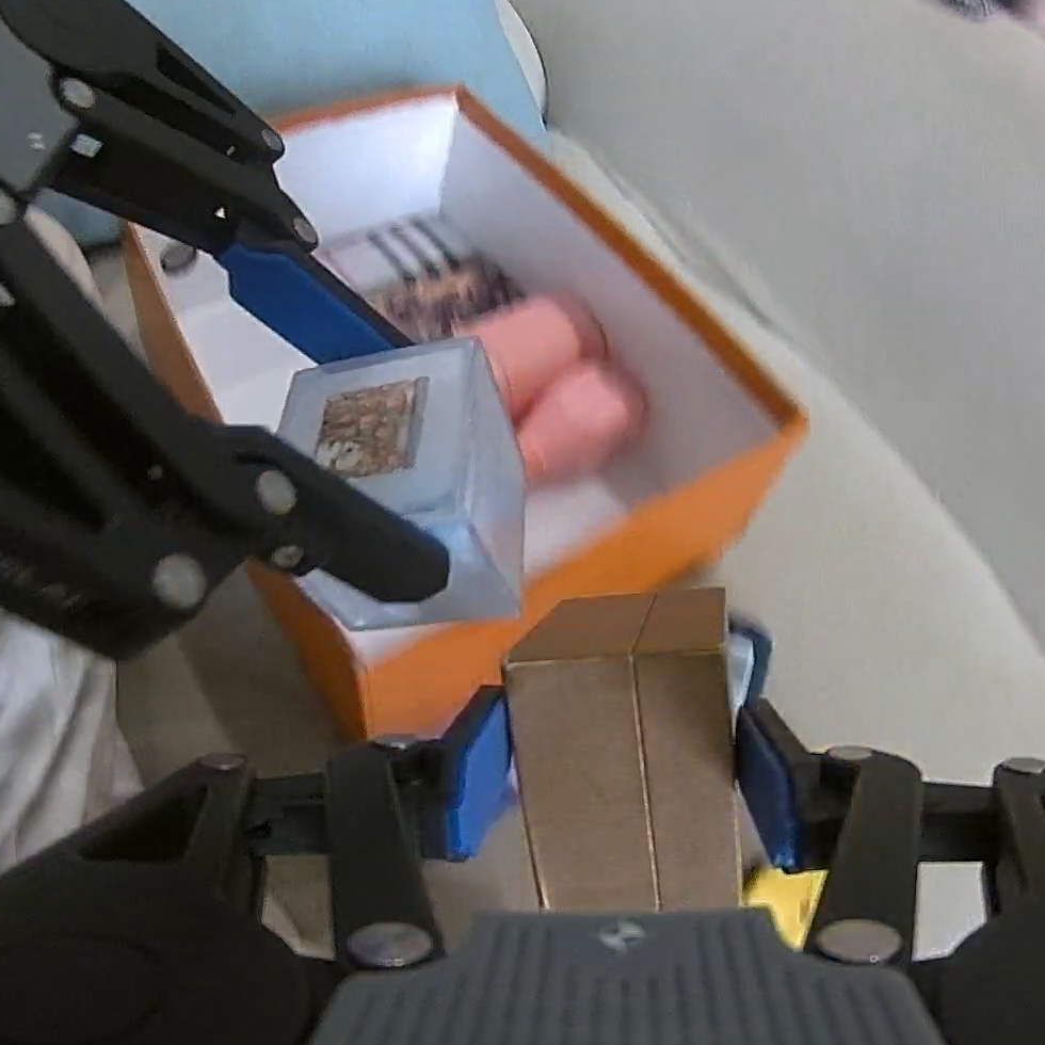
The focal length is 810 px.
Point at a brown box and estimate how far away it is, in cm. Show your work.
Location: (619, 688)
Edges: (516, 759), (731, 747)
Size in the image = sqrt((731 - 516)^2 + (759 - 747)^2) = 215 px
True size ≈ 3.4 cm
Depth = focal length * true size / size in the image = 810 * 3.4 / 215 = 12.8 cm
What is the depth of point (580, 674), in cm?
12.2
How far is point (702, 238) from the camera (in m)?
0.596
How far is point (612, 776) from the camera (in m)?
0.124
